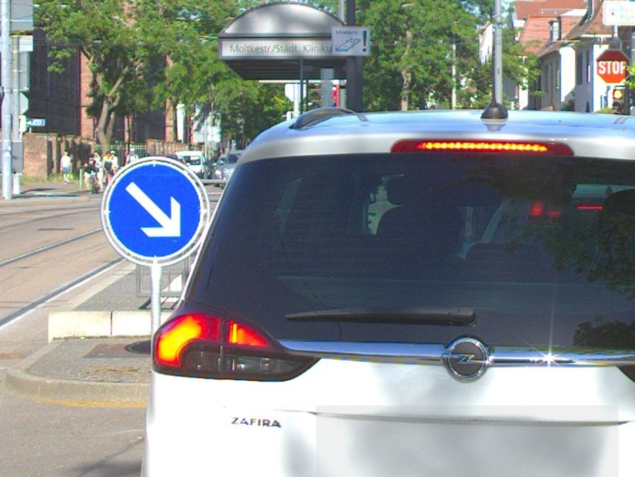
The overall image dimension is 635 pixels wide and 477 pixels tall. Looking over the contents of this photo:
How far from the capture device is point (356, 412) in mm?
5878

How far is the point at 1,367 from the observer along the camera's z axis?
673 inches

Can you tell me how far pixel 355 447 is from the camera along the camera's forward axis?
19.4 feet

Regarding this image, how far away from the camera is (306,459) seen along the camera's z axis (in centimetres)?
590
